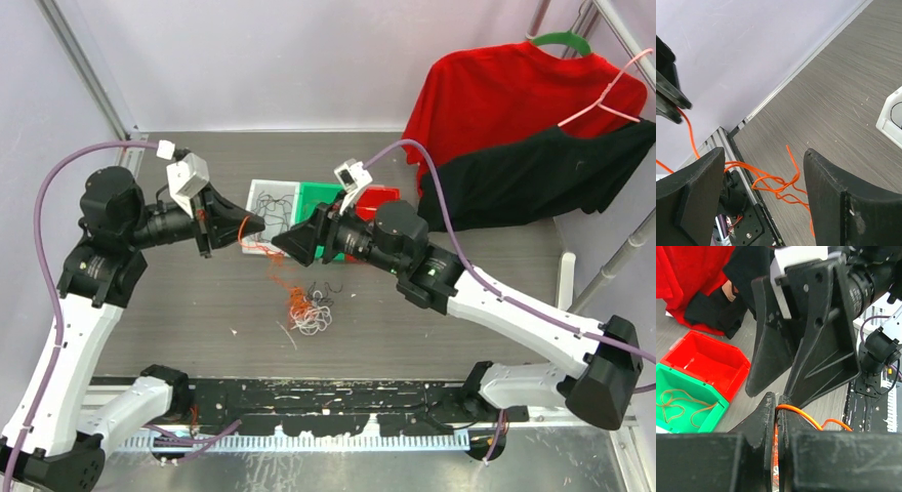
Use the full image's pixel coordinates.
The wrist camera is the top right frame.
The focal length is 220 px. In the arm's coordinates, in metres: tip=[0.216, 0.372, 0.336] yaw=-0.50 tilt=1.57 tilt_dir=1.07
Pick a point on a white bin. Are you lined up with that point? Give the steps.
White bin: at (888, 110)
Spot straight below the gripper: (876, 243)
Gap right in the image ~ 0.094 m
Gap up in the image ~ 0.186 m
Image right, in the arm's axes = (cos(yaw), sin(yaw)) = (cos(-0.50), sin(-0.50)) = (0.878, -0.479)
Image up, in the arm's axes = (-sin(yaw), cos(yaw)) = (0.479, 0.878)
Move = gap right * image right + gap up * image up = 0.094 * (0.878, -0.479) + 0.186 * (0.479, 0.878) = (0.172, 0.118) m
New position = tip + move = (0.216, 0.372) + (0.172, 0.118) = (0.388, 0.490) m
Distance to move = sqrt(0.172**2 + 0.118**2) = 0.209 m
Lined up (within 0.02 m)? 0.209 >= 0.02, so no
